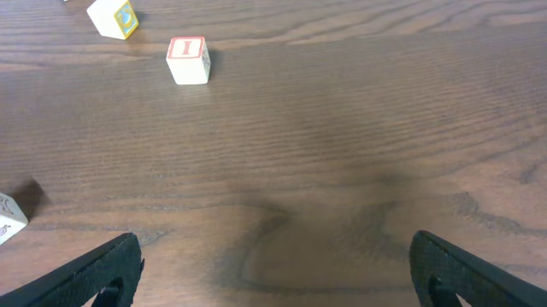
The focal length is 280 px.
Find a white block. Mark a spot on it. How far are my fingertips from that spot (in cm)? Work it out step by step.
Where the fingertips would meet: at (270, 253), depth: about 9.5 cm
White block: at (189, 62), depth: about 23.7 cm
Ahead = object depth - fingertip depth = 23.7 - 9.5 = 14.2 cm
Right of the fingertips: about -7.0 cm
Down from the fingertips: about -11.2 cm
Straight-line distance = sqrt(ahead^2 + right^2 + down^2) = sqrt(14.2^2 + (-7.0)^2 + (-11.2)^2) = 19.4 cm
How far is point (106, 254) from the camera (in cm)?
7.5
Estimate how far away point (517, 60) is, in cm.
27.1
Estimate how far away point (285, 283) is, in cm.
17.2
